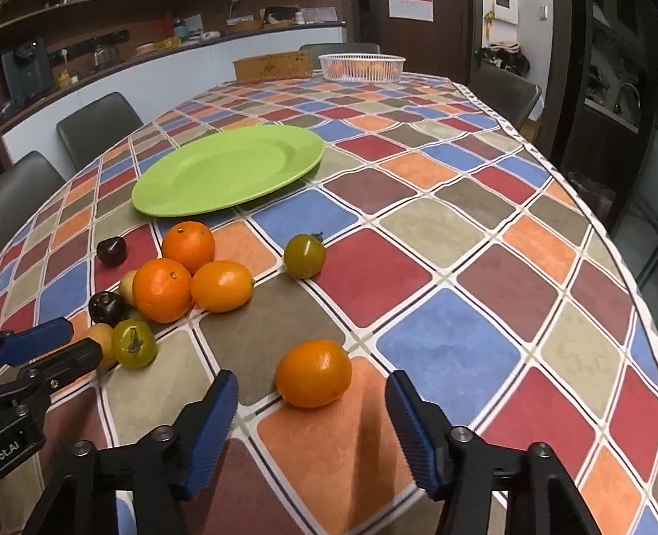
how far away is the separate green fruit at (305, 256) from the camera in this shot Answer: Looks like 18 cm.
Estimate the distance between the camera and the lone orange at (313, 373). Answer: Estimated at 12 cm.
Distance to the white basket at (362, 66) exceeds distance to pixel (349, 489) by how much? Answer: by 57 cm
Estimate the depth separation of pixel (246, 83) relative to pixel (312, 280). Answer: Pixel (246, 83) is farther by 66 cm.
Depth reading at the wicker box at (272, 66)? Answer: It's roughly 80 cm from the lens.
